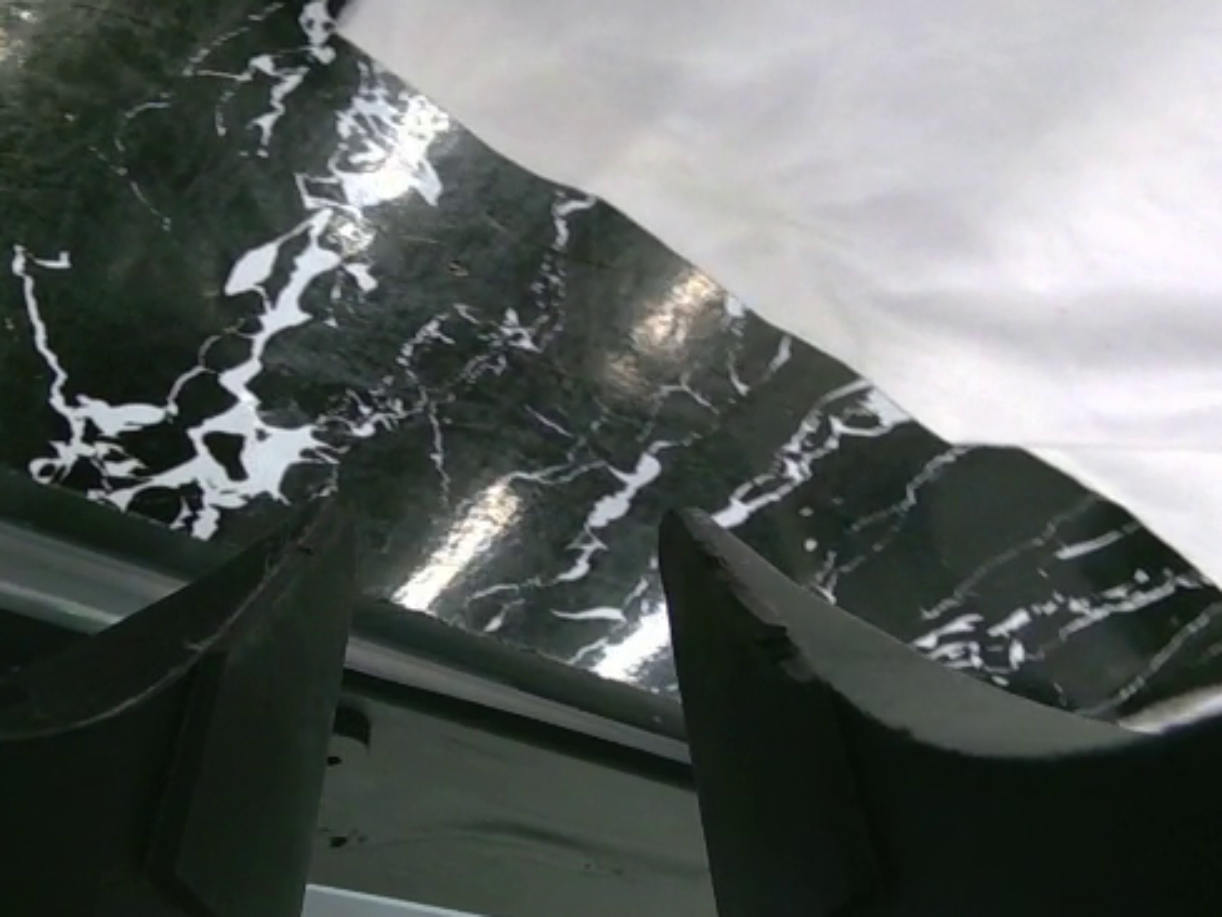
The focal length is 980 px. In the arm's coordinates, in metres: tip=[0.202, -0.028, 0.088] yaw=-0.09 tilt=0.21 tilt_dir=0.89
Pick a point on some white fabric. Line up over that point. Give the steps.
White fabric: at (950, 68)
Spot straight below the gripper: (470, 257)
Offset right in the picture ≈ 0.094 m
Offset up in the picture ≈ 0.042 m
Picture right, in the arm's axes = (cos(yaw), sin(yaw)) = (cos(-0.09), sin(-0.09)) = (0.996, -0.090)
Picture up, in the arm's axes = (-sin(yaw), cos(yaw)) = (0.090, 0.996)
Move = offset right · picture right + offset up · picture up = 0.094 · (0.996, -0.090) + 0.042 · (0.090, 0.996) = (0.097, 0.033) m
Goal = tip + move = (0.202, -0.028) + (0.097, 0.033) = (0.299, 0.005) m
Length of the move = √(0.097² + 0.033²) = 0.102 m
Lined up before the move (within 0.02 m)? 0.102 ≥ 0.02, so no
